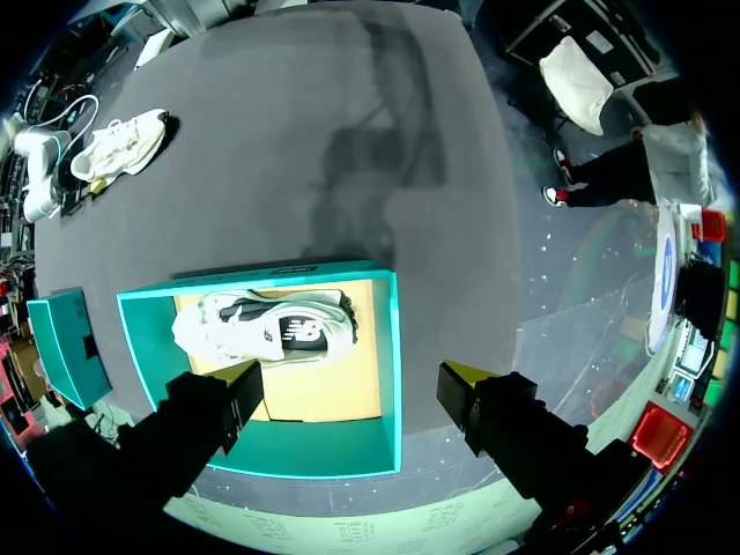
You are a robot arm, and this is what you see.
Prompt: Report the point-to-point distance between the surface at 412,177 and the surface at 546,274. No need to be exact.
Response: About 54 inches apart.

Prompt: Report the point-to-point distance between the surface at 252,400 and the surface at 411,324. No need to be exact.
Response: About 13 inches apart.

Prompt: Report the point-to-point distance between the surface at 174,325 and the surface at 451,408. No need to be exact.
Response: About 15 inches apart.

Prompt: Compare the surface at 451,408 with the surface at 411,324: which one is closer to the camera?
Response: The surface at 451,408, by the look of it.

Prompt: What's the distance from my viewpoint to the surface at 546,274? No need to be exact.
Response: Looks like 47 inches.

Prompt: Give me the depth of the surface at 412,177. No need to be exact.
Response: Depth: 14 inches.

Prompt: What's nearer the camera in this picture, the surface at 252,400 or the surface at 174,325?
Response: The surface at 252,400 is closest.

